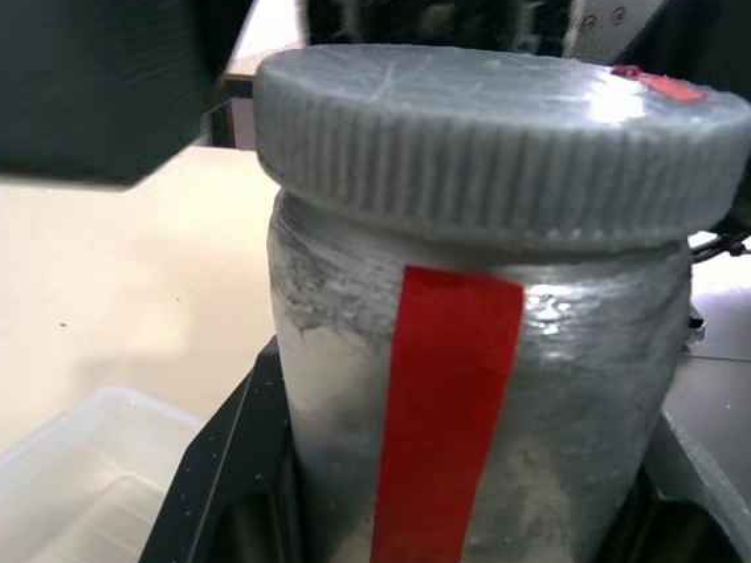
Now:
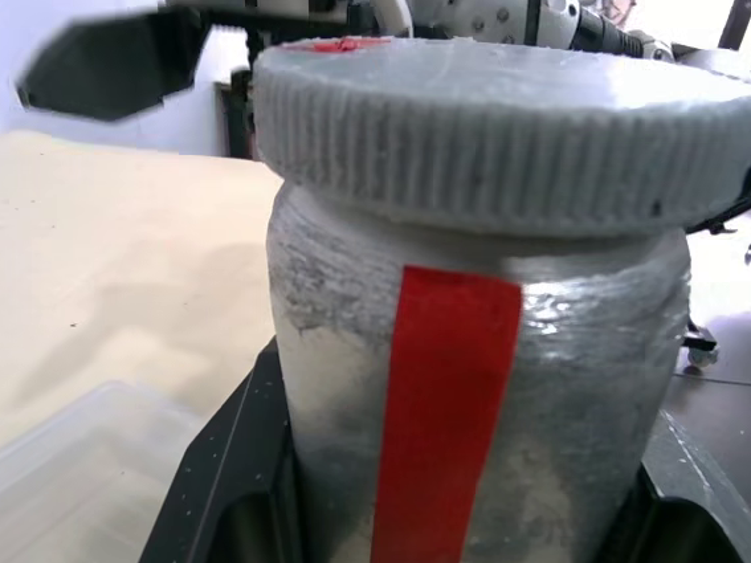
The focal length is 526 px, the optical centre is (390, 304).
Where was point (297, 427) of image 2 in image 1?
on the gripper
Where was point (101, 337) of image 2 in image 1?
[91, 336]
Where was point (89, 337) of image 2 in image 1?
[79, 336]
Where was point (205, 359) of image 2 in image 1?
[201, 356]
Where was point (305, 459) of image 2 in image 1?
on the gripper
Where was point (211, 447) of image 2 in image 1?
on the gripper
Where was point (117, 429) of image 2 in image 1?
[113, 432]
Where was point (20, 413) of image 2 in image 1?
[12, 418]
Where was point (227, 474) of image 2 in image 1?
on the gripper
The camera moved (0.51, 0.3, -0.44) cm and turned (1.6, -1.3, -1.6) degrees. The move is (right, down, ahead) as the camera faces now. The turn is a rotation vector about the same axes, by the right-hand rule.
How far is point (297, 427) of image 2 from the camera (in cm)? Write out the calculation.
Match in image 1: it moves with the camera, so can't triangulate
Estimated depth ≈ 6.1 cm
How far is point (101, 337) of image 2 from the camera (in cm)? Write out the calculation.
Match in image 1: (91, 336)
Lens distortion: small
With the camera's turn undone = (91, 336) rotated by (-1.6, 1.3, 1.6) degrees = (105, 342)
Disparity in y = 342 - 337 = 5 px, too small to triangulate
Estimated depth ≈ 31.3 cm
